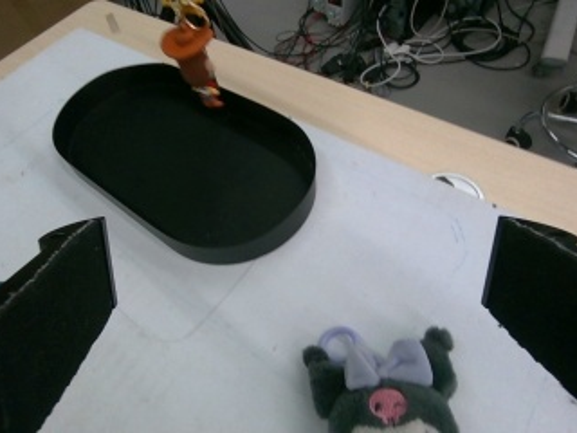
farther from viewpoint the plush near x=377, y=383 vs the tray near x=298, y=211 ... the tray
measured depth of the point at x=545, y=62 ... 1251 mm
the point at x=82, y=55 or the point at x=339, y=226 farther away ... the point at x=82, y=55
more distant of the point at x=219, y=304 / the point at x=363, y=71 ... the point at x=363, y=71
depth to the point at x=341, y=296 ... 292 mm
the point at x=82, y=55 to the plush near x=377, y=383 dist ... 537 mm
